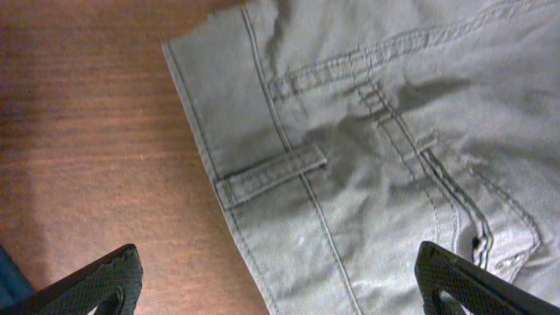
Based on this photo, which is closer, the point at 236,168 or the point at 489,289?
the point at 489,289

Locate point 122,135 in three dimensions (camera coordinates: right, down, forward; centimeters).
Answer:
(-8.5, -1.2, 15.3)

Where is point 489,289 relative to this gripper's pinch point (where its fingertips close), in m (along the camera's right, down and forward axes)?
(0.048, -0.004, -0.031)

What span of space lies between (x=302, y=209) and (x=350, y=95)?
0.078 m

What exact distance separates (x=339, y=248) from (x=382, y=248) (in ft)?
0.097

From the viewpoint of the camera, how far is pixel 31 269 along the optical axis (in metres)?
0.152

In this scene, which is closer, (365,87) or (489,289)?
(489,289)

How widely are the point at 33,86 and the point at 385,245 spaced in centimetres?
21.6

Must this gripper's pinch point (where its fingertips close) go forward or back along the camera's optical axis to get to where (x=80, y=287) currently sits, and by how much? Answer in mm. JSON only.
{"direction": "back", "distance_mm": 28}

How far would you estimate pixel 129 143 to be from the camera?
0.154 m

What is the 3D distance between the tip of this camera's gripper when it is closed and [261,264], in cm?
8.0

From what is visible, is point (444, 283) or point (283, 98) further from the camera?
point (283, 98)

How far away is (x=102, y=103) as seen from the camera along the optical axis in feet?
0.490

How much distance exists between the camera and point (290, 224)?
0.170m

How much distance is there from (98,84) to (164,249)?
3.83 inches

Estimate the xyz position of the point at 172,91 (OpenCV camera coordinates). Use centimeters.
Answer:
(-5.9, -3.6, 15.5)

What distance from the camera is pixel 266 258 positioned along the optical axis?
0.170 m

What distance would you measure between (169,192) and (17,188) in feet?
0.248

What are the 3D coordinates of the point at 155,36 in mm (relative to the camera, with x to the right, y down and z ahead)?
(-67, -65, 150)

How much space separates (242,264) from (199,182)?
0.187ft

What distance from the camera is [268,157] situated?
6.73 inches

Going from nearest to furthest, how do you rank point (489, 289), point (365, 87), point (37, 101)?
point (489, 289) → point (37, 101) → point (365, 87)

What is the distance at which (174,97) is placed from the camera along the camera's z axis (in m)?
0.155

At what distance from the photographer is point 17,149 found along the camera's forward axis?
145mm

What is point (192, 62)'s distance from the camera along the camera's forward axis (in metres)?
0.155

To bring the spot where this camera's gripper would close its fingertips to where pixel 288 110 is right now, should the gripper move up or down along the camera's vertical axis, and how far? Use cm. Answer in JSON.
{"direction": "up", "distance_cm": 6.2}

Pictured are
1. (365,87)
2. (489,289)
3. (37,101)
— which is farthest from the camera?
(365,87)
